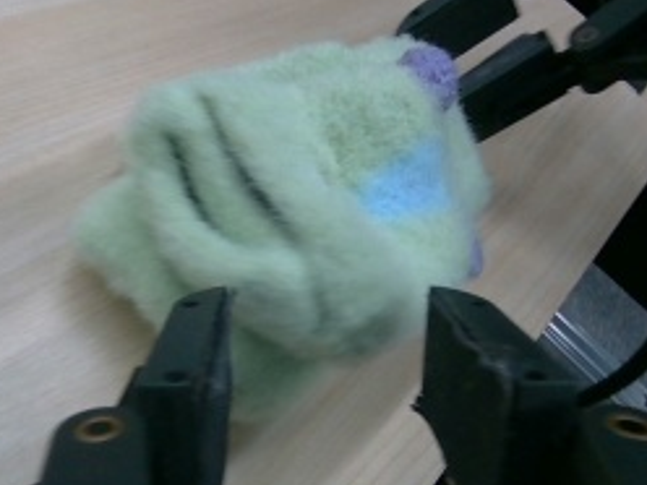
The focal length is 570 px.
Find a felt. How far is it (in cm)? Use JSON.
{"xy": [298, 194], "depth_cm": 11.7}
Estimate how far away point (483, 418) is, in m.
0.078
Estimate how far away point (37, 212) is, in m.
0.147
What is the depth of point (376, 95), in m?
0.130
